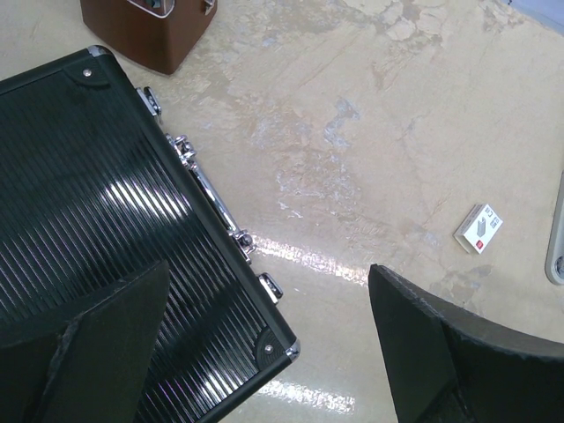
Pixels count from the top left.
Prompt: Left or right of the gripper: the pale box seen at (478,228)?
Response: right

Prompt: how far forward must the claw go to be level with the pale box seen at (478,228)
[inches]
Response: ~6.4in

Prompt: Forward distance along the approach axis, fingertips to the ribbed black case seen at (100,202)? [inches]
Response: ~3.6in

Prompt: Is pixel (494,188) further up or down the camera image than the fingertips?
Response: up

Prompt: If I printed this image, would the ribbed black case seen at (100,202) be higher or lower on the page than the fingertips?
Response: higher

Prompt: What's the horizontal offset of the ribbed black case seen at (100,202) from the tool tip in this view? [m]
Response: left by 0.127m

